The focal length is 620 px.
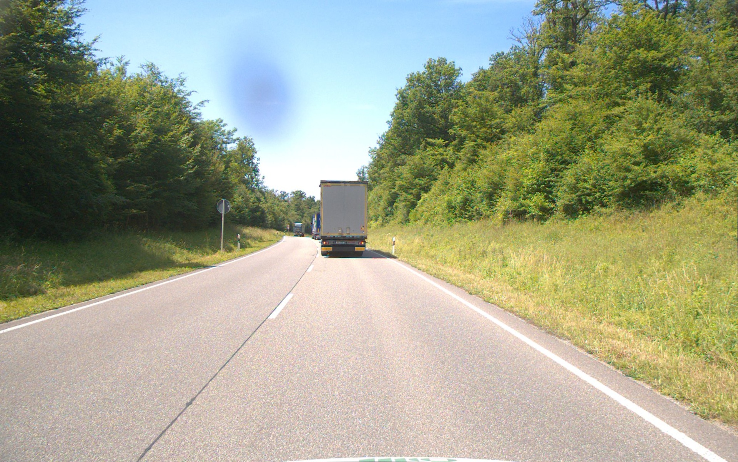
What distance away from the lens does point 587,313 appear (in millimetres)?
12599

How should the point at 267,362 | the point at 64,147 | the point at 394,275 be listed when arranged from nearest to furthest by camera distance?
the point at 267,362, the point at 394,275, the point at 64,147

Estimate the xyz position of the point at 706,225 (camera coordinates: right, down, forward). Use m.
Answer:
(9.13, -0.04, 17.08)

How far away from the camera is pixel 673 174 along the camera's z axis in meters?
23.4

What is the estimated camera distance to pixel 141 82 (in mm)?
38464

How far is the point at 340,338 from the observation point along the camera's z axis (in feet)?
28.3

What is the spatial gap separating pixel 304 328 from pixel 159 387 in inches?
149

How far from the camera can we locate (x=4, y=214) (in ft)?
79.0

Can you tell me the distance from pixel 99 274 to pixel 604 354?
16.4 meters

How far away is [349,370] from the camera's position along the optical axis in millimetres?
6741

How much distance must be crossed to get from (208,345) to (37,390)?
2581 millimetres

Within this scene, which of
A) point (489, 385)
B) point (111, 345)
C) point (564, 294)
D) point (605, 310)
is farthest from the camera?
point (564, 294)

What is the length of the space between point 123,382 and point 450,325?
5.44m

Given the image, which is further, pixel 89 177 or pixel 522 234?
pixel 522 234

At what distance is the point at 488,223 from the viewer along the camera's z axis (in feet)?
129

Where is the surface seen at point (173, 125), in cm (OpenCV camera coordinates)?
(-1413, -676, 4346)

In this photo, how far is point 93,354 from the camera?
7472 millimetres

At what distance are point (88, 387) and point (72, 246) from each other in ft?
70.7

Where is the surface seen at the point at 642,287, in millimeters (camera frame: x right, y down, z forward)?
(5188, 1117, 12023)

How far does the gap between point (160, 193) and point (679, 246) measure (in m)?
30.3

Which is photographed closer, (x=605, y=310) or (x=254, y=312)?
(x=254, y=312)

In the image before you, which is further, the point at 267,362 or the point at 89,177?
the point at 89,177

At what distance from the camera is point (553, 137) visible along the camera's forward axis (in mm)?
31469
